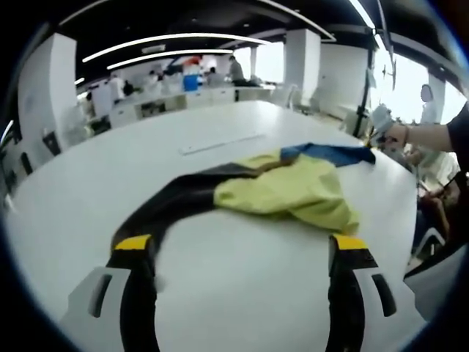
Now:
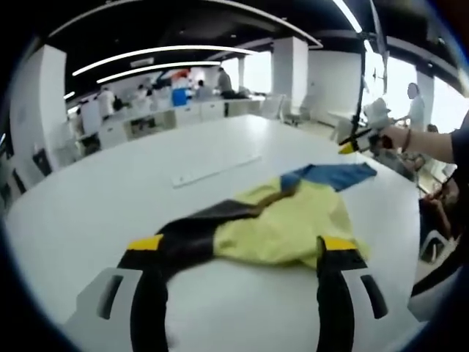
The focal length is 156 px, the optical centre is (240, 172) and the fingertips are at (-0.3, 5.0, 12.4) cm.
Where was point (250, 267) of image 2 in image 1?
[245, 216]
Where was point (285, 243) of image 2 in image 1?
[278, 197]
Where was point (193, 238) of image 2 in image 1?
[196, 189]
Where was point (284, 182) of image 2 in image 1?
[284, 154]
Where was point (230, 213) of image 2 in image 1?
[231, 172]
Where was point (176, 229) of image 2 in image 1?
[181, 183]
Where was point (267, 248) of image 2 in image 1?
[261, 201]
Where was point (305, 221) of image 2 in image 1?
[299, 185]
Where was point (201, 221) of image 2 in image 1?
[205, 176]
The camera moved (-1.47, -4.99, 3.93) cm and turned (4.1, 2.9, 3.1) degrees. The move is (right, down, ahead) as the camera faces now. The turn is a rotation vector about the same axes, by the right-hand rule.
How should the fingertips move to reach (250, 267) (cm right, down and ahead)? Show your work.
Match in image 1: (245, 216)
Lens distortion: too large to triangulate
Estimated depth ≈ 20.1 cm
Right of the camera ≈ 1.5 cm
Down from the camera ≈ 14.1 cm
From the fingertips = (right, down, depth) − fingertips = (1.5, 14.1, 20.1) − (-0.3, 5.0, 12.4) = (1.8, 9.1, 7.7) cm
Would closing now pinch that exact spot? no
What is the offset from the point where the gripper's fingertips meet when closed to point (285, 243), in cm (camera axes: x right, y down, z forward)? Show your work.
Match in image 1: (278, 197)
Lens distortion: too large to triangulate
Estimated depth ≈ 20.7 cm
Right of the camera ≈ 6.7 cm
Down from the camera ≈ 10.4 cm
From the fingertips = (right, down, depth) − fingertips = (6.7, 10.4, 20.7) − (-0.3, 5.0, 12.4) = (7.0, 5.4, 8.3) cm
Would closing now pinch that exact spot? no
